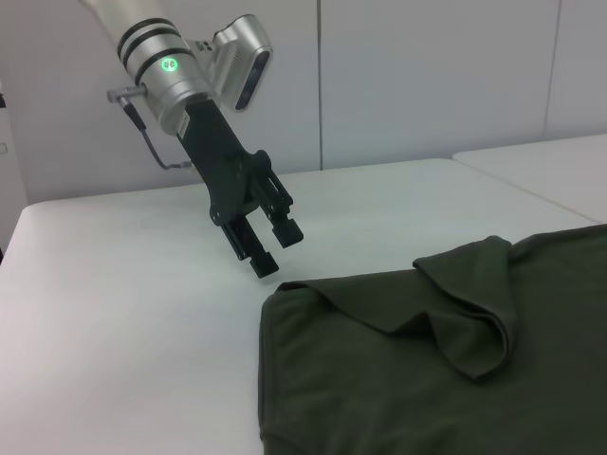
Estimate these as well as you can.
farther object (the spot at [197, 220] | the spot at [153, 178]) ... spot at [153, 178]
the spot at [316, 126] depth value (inches) ... 33
the spot at [391, 81] range from camera (inches) ... 33
depth of the spot at [76, 244] (inches) ... 23
camera depth of the spot at [266, 15] (inches) ... 30
distance from the spot at [153, 178] to the spot at [399, 28] (inches) ... 16
